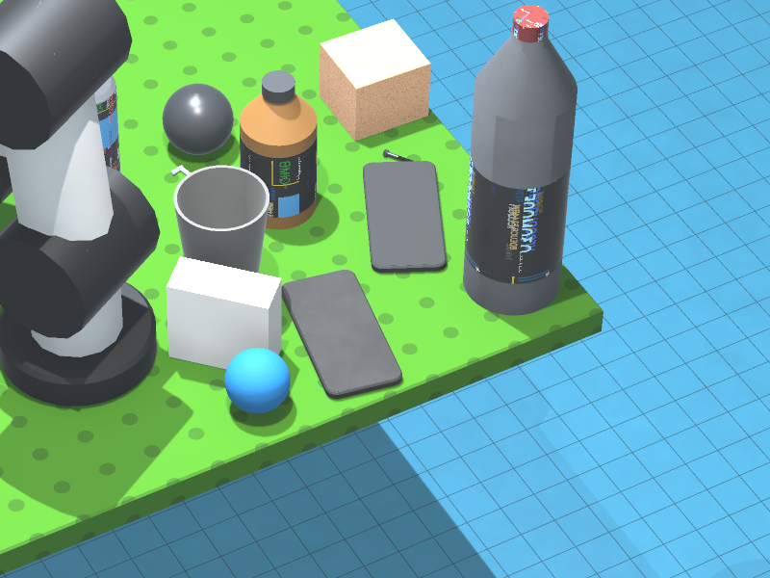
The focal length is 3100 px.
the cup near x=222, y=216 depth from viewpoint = 2.8 meters
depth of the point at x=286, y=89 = 2.8 meters
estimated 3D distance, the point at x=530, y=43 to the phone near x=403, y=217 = 0.3 meters
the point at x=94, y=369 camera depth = 2.7 meters
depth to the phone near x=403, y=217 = 2.8 meters
